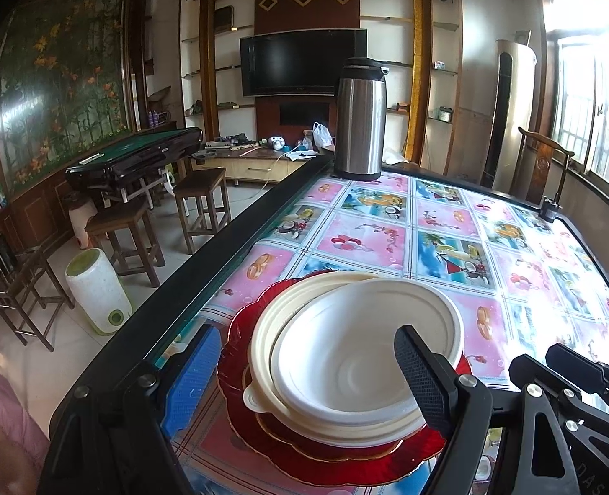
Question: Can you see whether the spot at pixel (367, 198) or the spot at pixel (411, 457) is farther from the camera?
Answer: the spot at pixel (367, 198)

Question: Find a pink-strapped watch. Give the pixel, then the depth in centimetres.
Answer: no pink-strapped watch in this image

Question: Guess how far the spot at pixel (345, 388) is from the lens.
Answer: 17.0 centimeters

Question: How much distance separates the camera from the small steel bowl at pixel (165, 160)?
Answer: small steel bowl not visible

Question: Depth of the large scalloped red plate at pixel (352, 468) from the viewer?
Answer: 11.7 centimeters

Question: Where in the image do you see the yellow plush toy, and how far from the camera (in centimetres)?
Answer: no yellow plush toy visible

